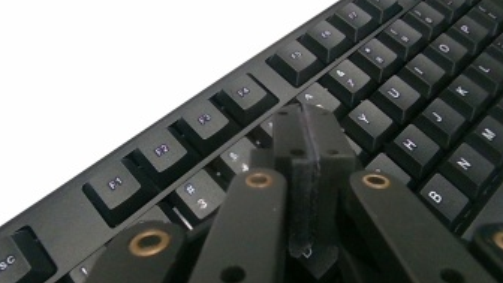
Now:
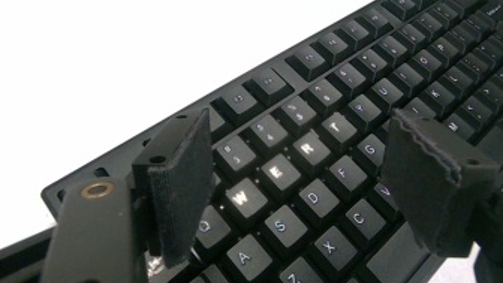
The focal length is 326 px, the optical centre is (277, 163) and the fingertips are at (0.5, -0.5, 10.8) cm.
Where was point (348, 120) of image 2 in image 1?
[349, 136]
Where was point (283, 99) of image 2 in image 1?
[264, 114]
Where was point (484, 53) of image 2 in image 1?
out of view
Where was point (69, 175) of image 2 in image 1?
out of view
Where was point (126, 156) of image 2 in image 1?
[61, 207]
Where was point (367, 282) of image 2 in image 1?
out of view
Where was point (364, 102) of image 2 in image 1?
[369, 110]
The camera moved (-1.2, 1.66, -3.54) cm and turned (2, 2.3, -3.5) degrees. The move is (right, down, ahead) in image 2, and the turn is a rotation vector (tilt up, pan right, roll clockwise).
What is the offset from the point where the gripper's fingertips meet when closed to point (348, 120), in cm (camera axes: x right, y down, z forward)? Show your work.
Same point in image 1: (349, 136)
Lens distortion: small
Without the rotation = (349, 136) rotated by (-2, -2.3, 3.5) degrees = (336, 152)
Parallax in y = 152 − 120 = 32 px
Pixels from centre = 152 − 163 = -11 px
Depth = (focal length × move down − pixels from centre × move ahead) / parallax = (326 × 1.66 − (-11) × (-3.54)) / 32 = (541.16 − 38.94) / 32 = 502.22 / 32 = 15.7 cm
Right of the camera = (x − centre x) × depth / focal length = (348 − 277) × 15.7 / 326 = 3.4 cm
Down from the camera = (y − centre y) × depth / focal length = (120 − 163) × 15.7 / 326 = -2.1 cm
From the fingertips = (right, down, depth) − fingertips = (3.4, -2.1, 15.7) − (0.5, -0.5, 10.8) = (2.9, -1.6, 4.9) cm
Between the fingers? no
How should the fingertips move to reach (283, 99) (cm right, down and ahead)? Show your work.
Same point in image 1: (264, 114)
Lens distortion: small
Without the rotation = (264, 114) rotated by (-2, -2.3, 3.5) degrees = (254, 124)
Parallax in x = 254 − 283 = -29 px
Pixels from centre = 254 − 277 = -23 px
Depth = (focal length × move right − pixels from centre × move ahead) / parallax = (326 × (-1.2) − (-23) × (-3.54)) / (-29) = (-391.2 − 81.42) / (-29) = -472.62 / (-29) = 16.3 cm
Right of the camera = (x − centre x) × depth / focal length = (283 − 277) × 16.3 / 326 = 0.3 cm
Down from the camera = (y − centre y) × depth / focal length = (99 − 163) × 16.3 / 326 = -3.2 cm
From the fingertips = (right, down, depth) − fingertips = (0.3, -3.2, 16.3) − (0.5, -0.5, 10.8) = (-0.2, -2.7, 5.5) cm
Between the fingers? no
